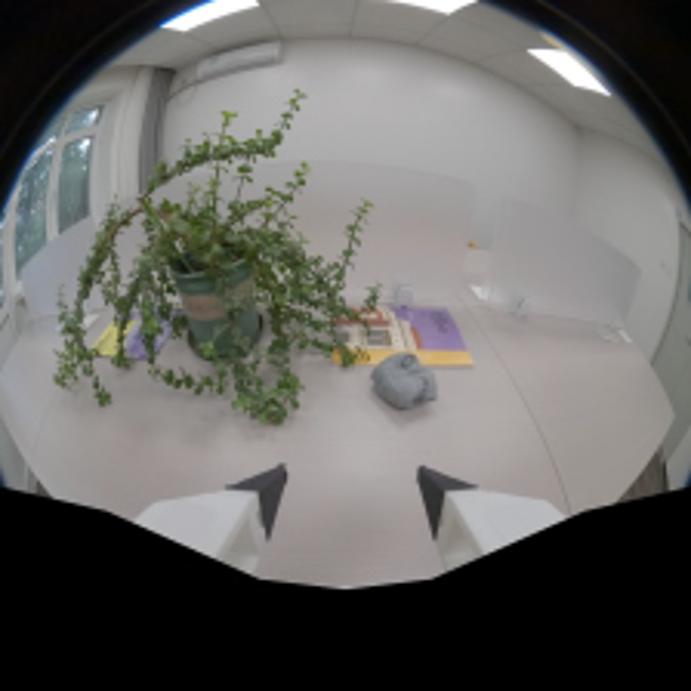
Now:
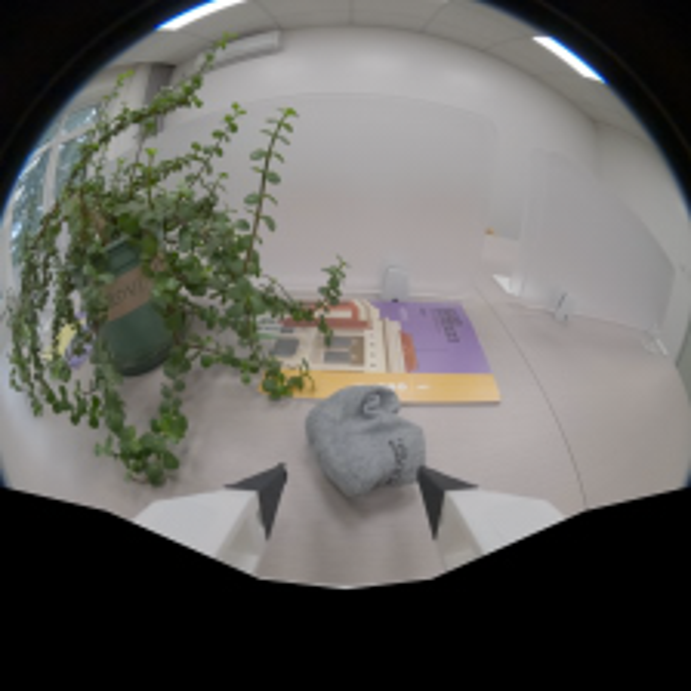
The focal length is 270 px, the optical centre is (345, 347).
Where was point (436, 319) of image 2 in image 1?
[431, 318]
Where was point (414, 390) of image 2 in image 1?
[423, 358]
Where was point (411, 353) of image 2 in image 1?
[419, 339]
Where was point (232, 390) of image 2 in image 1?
[314, 363]
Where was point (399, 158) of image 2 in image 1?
[411, 213]
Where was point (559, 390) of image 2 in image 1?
[515, 361]
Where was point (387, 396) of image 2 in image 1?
[414, 358]
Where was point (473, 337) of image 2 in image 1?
[456, 330]
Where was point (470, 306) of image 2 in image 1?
[453, 310]
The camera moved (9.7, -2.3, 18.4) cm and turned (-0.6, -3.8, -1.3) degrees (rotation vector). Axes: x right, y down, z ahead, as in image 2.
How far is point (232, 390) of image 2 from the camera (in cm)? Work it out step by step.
Match in image 1: (314, 363)
Lens distortion: too large to triangulate
Depth by eye ≈ 26.6 cm
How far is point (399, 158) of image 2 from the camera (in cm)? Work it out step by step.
Match in image 1: (411, 213)
Lens distortion: too large to triangulate
Depth by eye ≈ 28.0 cm
